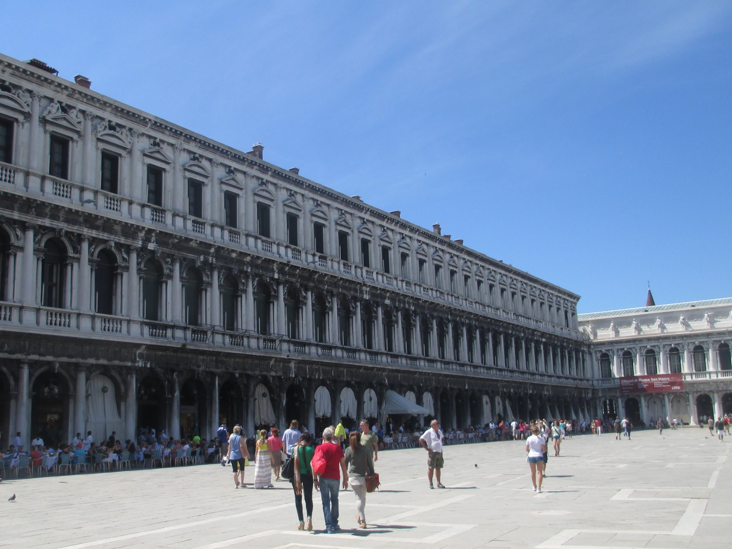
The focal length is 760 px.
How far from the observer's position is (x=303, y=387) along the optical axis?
34316mm

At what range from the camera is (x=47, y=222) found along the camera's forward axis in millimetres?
24404

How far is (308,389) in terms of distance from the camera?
34.5 metres

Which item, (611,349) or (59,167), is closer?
(59,167)

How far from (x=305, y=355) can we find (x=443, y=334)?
50.3 feet

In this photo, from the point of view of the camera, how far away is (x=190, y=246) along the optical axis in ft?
96.9

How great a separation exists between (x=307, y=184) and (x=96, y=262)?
13481 millimetres

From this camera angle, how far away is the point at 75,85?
86.1 ft

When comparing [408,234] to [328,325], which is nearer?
[328,325]

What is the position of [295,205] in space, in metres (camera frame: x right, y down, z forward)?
(-3.37, -3.32, 36.29)

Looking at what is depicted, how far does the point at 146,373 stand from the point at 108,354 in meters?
1.85

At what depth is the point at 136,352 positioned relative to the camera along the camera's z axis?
1043 inches

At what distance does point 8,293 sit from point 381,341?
2162 centimetres

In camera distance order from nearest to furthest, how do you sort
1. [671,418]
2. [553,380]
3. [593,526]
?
[593,526], [553,380], [671,418]

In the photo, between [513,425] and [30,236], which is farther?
[513,425]

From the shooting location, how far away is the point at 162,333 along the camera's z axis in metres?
27.8

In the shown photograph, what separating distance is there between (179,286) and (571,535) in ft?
70.6

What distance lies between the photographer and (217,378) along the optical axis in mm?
29711

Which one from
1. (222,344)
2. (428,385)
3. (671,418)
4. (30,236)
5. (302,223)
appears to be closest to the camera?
(30,236)

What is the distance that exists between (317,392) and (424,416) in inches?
390

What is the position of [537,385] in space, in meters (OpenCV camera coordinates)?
(13.33, 8.61, 59.23)

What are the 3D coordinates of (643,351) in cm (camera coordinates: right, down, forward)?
(2799, 780, 7748)

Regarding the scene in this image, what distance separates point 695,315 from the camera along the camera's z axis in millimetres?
77020
